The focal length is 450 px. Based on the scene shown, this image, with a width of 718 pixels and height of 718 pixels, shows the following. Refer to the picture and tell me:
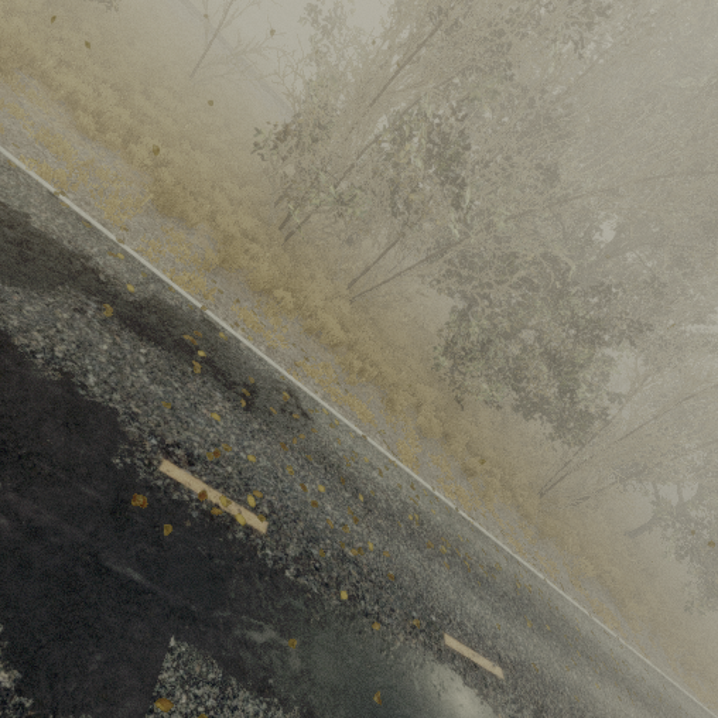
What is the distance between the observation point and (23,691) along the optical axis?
2756mm

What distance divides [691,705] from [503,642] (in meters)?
11.6

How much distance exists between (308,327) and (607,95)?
523 inches

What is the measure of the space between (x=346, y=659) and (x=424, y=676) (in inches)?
58.3

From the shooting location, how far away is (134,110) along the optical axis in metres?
11.0

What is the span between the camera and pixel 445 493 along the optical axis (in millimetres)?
10724

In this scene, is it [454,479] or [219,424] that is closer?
[219,424]

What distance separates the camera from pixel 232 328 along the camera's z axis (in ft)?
27.3

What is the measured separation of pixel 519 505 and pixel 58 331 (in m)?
14.1

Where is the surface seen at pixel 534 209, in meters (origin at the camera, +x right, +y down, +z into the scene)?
(4.66, -3.95, 12.90)

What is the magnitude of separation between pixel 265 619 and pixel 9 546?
2522mm

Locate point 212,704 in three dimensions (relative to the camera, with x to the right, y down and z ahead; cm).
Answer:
(-126, 298, 361)

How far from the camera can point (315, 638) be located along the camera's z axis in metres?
4.86

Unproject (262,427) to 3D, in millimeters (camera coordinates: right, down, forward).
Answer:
(-1477, 1046, 6667)

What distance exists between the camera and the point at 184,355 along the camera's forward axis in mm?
6401

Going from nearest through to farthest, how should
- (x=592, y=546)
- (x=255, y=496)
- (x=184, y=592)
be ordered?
(x=184, y=592), (x=255, y=496), (x=592, y=546)

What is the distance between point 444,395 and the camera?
16.4m

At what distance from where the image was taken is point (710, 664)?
1844 cm

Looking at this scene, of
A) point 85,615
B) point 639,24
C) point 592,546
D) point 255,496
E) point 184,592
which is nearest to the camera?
point 85,615

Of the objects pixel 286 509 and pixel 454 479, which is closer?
pixel 286 509

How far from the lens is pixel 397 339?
50.0ft

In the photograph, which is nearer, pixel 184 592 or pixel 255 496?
pixel 184 592
